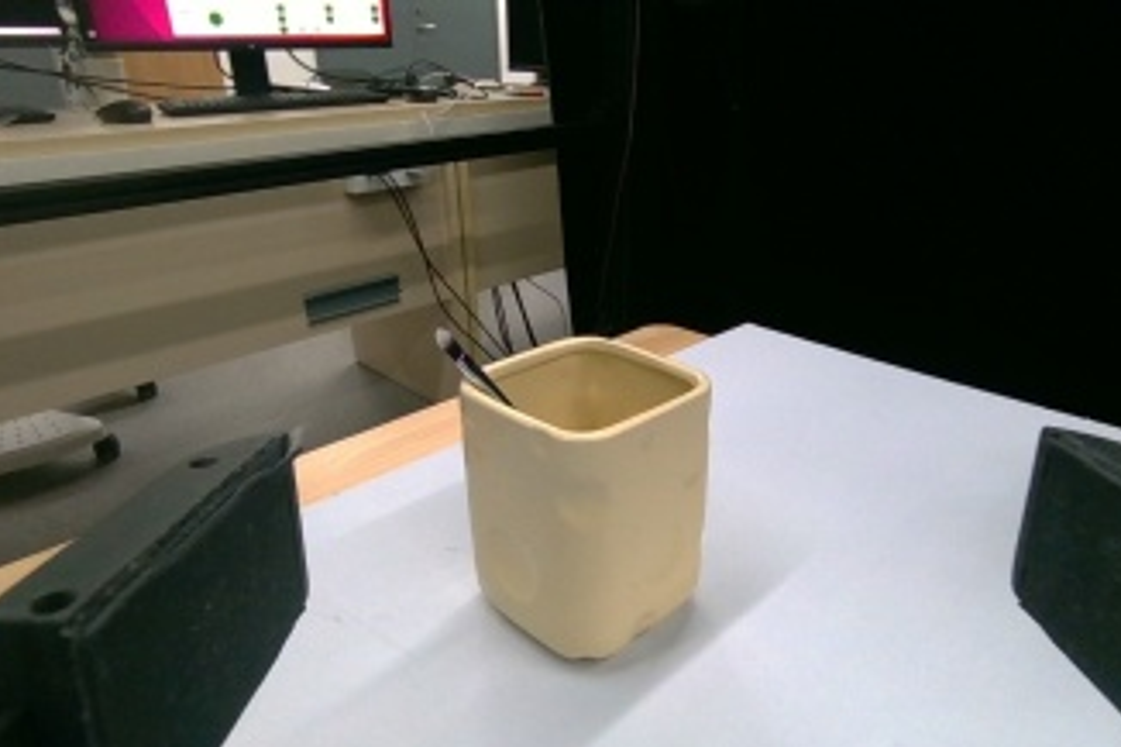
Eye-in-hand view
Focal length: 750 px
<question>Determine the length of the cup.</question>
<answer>I make the cup about 136 millimetres.</answer>
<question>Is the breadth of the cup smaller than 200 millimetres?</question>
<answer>yes</answer>
